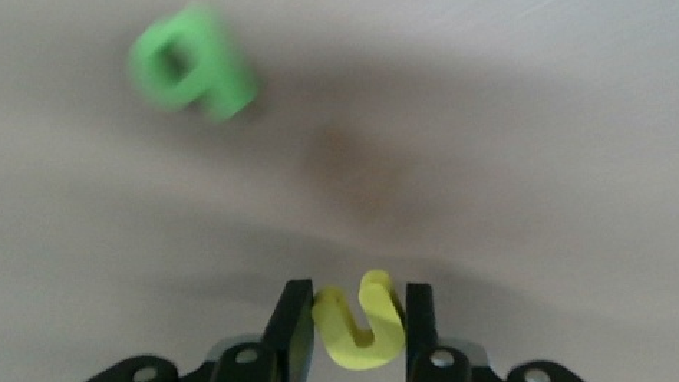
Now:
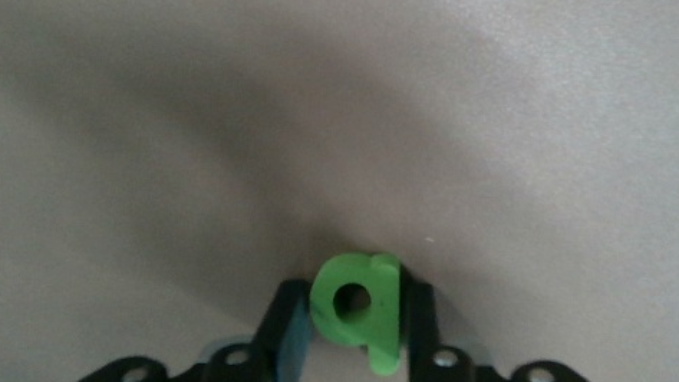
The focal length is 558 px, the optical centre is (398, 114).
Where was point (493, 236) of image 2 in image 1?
out of view
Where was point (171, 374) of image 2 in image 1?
on the gripper
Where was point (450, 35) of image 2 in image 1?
out of view
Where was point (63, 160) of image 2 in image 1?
out of view
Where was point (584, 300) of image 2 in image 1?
out of view
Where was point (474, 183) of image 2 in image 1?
out of view
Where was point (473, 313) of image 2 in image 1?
[262, 52]
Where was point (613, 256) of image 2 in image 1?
out of view
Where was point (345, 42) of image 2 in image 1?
out of view
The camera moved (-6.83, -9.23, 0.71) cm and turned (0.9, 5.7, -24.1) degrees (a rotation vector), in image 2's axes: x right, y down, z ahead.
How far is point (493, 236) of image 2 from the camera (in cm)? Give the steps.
Match in image 1: out of view, so can't triangulate
Depth ≈ 15.6 cm
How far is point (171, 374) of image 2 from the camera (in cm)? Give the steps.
Match in image 1: it moves with the camera, so can't triangulate
Depth ≈ 15.9 cm
